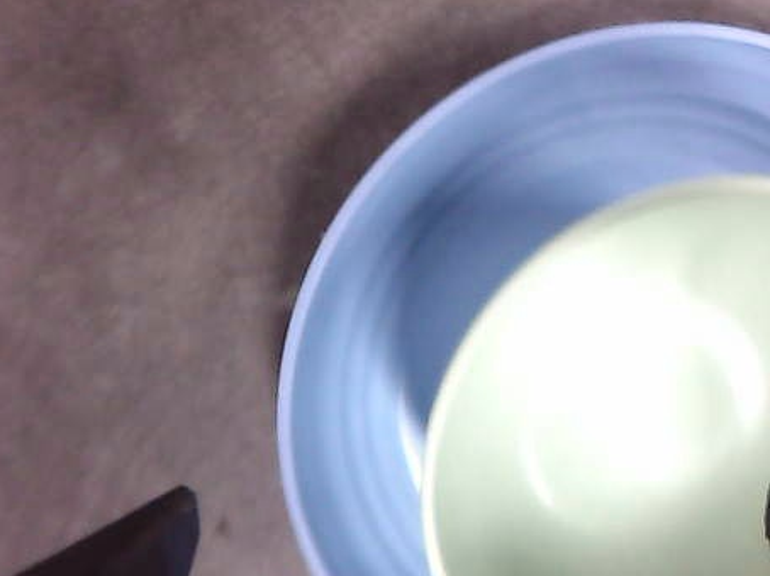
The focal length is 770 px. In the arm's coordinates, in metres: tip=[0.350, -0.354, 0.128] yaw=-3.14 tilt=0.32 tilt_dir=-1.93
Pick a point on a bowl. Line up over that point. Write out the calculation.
Bowl: at (704, 454)
Where the gripper would land: (465, 438)
Gap right in the image ≈ 0.073 m
Gap up in the image ≈ -0.016 m
Image right, in the arm's axes = (cos(yaw), sin(yaw)) = (cos(-3.14), sin(-3.14)) = (-1.000, -0.002)
Image up, in the arm's axes = (-sin(yaw), cos(yaw)) = (0.002, -1.000)
Move = gap right * image right + gap up * image up = 0.073 * (-1.000, -0.002) + (-0.016) * (0.002, -1.000) = (-0.073, 0.016) m
New position = tip + move = (0.350, -0.354) + (-0.073, 0.016) = (0.277, -0.338) m
Length of the move = sqrt((-0.073)^2 + 0.016^2) = 0.075 m
Already lined up (within 0.02 m)? 0.075 >= 0.02, so no
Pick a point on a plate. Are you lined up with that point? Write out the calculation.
Plate: at (372, 353)
Where the gripper would land: (465, 438)
Gap right in the image ≈ -0.021 m
Gap up in the image ≈ 0.015 m
Image right, in the arm's axes = (cos(yaw), sin(yaw)) = (cos(-3.14), sin(-3.14)) = (-1.000, -0.002)
Image up, in the arm's axes = (-sin(yaw), cos(yaw)) = (0.002, -1.000)
Move = gap right * image right + gap up * image up = -0.021 * (-1.000, -0.002) + 0.015 * (0.002, -1.000) = (0.021, -0.015) m
New position = tip + move = (0.350, -0.354) + (0.021, -0.015) = (0.371, -0.369) m
Length of the move = sqrt(0.021^2 + (-0.015)^2) = 0.026 m
Lined up (within 0.02 m)? 0.026 >= 0.02, so no
